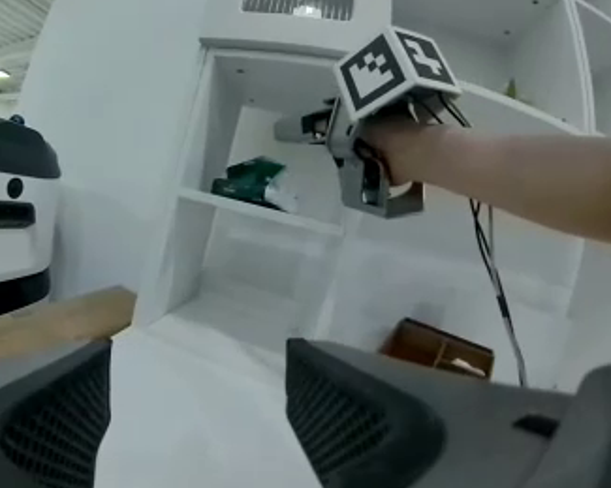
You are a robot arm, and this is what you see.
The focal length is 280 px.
The estimated depth of the pack seen at (252, 181) from the camera is 43.0 centimetres.
The estimated depth of pixel (170, 361) from the camera is 36.8 centimetres.
The estimated depth of pixel (36, 96) from the camera is 71.8 centimetres.
